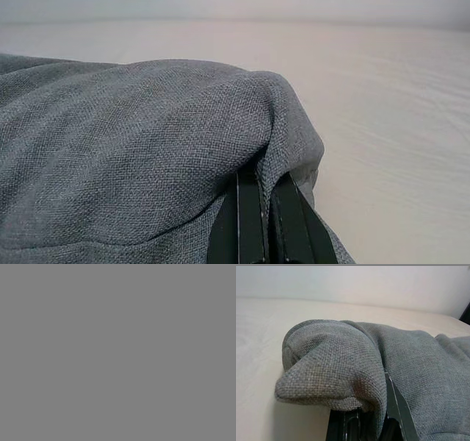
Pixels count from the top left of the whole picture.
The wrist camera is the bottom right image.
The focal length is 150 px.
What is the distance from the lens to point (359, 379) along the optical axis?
0.060m

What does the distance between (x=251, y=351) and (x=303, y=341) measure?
1.088 ft

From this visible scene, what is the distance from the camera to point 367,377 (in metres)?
0.061

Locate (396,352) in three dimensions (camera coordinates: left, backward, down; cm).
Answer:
(-3.0, -10.7, -0.1)

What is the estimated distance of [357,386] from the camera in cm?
6.1

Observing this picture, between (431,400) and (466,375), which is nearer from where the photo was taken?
(431,400)

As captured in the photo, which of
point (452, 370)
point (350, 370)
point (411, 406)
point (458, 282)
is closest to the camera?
point (350, 370)

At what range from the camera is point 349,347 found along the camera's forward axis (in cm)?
6.4

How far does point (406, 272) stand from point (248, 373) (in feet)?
2.813

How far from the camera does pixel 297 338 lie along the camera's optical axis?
84mm

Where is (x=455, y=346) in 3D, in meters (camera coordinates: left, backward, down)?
(-0.096, -0.142, -0.007)

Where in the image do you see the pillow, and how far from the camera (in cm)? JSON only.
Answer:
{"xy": [357, 374], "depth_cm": 6.0}

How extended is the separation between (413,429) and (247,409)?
236mm

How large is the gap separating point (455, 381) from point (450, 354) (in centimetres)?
3.7

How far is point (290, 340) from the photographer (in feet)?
0.306

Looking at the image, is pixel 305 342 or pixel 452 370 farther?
pixel 452 370

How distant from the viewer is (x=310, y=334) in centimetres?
7.6

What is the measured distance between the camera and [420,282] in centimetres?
85.7
